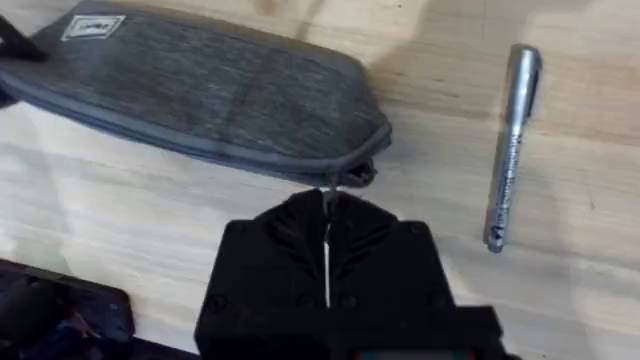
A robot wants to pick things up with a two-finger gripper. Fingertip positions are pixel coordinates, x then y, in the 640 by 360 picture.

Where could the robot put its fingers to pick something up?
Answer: [[464, 153], [558, 156]]

